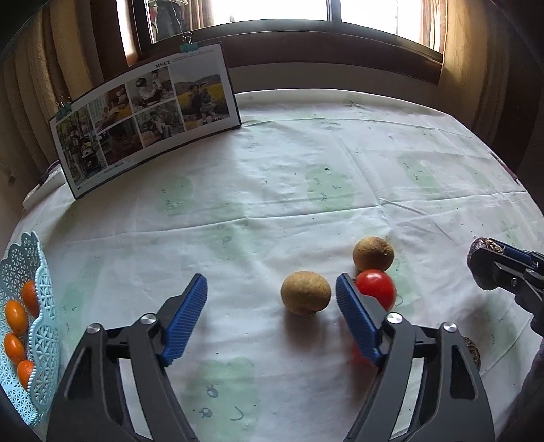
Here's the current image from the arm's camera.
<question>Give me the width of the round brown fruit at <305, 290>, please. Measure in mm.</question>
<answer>27 mm</answer>
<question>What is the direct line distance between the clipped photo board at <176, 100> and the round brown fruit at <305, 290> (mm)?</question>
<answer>285 mm</answer>
